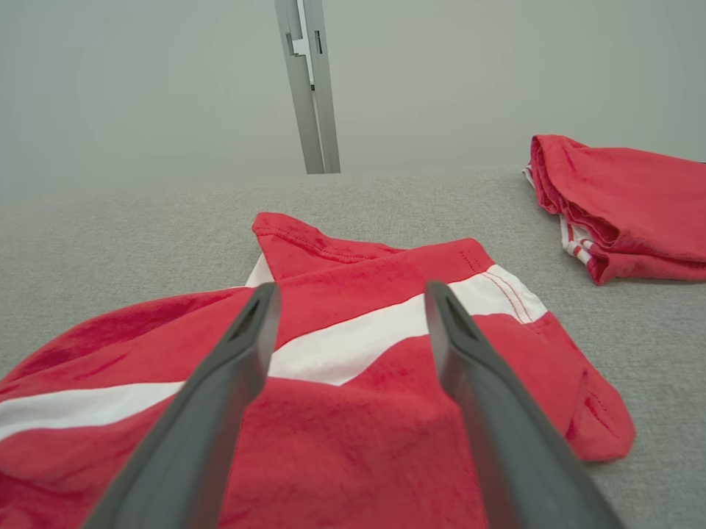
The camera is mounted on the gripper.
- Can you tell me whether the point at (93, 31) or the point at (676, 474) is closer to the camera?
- the point at (676, 474)
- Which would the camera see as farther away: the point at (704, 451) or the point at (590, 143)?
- the point at (590, 143)
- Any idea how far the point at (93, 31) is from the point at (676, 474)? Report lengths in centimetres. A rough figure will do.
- 97 cm
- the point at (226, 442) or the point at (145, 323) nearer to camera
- the point at (226, 442)
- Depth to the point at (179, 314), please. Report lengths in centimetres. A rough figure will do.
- 21 cm
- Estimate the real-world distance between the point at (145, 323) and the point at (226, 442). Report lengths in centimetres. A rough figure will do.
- 17 cm
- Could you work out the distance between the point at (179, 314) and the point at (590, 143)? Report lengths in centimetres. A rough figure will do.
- 77 cm
